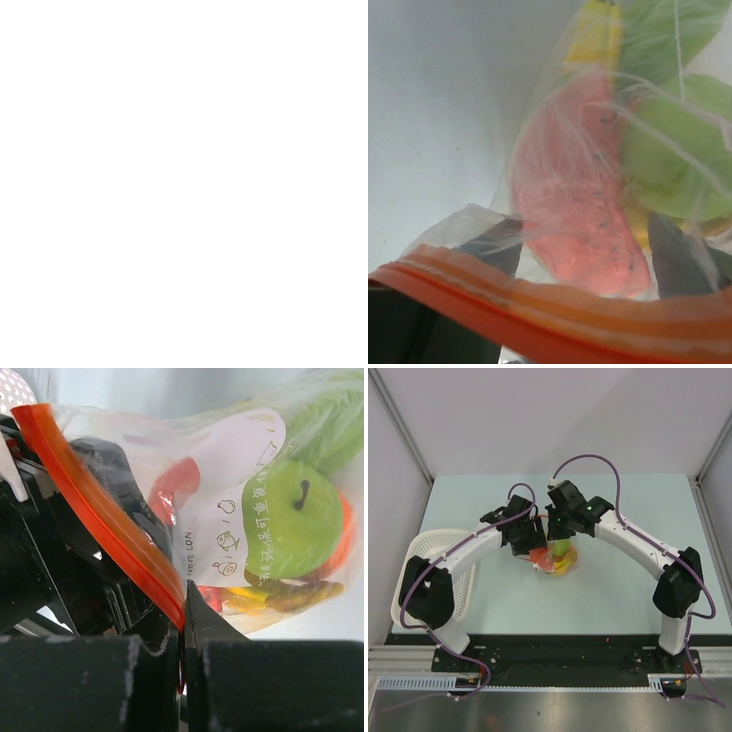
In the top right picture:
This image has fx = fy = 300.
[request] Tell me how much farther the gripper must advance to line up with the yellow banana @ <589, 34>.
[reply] 128 millimetres
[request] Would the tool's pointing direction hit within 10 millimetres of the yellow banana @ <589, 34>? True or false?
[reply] false
